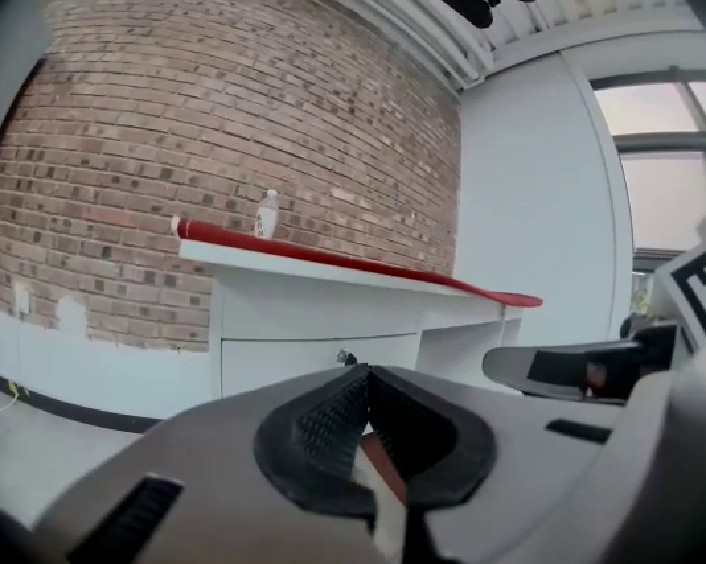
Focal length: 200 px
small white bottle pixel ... x=267, y=214
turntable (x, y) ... Can't see any turntable
